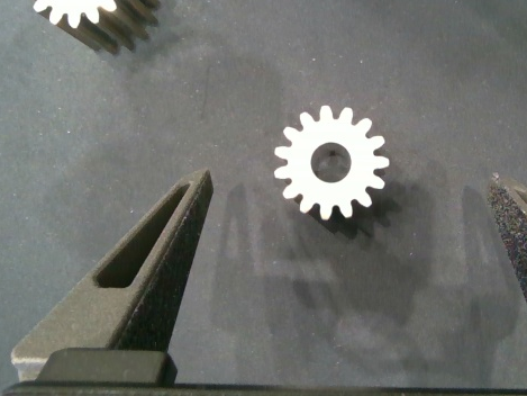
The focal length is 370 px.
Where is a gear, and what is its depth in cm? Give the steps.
Position in the image: (327, 131)
Opposite edges: (287, 161), (387, 166)
Size in pixels = √((387 - 287)² + (166 - 161)²) = 100 px
Actual size ≈ 3.6 cm
Depth = focal length · actual size / size in pixels = 370 · 3.6 / 100 = 13.3 cm
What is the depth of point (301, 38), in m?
0.160
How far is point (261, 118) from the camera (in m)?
0.159
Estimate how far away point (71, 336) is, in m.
0.066
